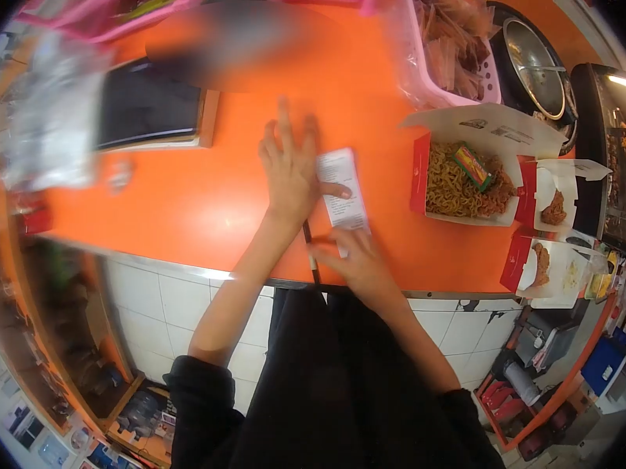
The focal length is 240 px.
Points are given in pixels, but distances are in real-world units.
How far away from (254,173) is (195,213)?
12.1 cm

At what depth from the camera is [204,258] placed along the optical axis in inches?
15.03

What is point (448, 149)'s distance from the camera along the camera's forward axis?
1.024 feet

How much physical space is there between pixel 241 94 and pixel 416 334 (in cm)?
45.4

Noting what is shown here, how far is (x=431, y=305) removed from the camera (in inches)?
53.49

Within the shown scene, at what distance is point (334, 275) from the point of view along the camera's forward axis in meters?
0.38

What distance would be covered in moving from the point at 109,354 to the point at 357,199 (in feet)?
7.09

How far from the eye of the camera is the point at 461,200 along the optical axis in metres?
0.31

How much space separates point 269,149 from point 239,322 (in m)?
0.23

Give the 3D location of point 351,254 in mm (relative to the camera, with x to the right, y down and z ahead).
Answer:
(52, 28, 323)

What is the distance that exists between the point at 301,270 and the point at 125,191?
357 mm

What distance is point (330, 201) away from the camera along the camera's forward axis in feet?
1.17

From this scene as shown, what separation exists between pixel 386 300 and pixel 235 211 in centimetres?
26.3

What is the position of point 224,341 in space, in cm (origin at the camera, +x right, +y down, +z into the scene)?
(-11.4, 14.0, 27.4)

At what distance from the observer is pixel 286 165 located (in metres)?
0.29

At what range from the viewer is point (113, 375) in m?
1.22

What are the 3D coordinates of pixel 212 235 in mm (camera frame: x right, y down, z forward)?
(-165, 2, 372)

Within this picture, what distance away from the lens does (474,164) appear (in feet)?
0.96
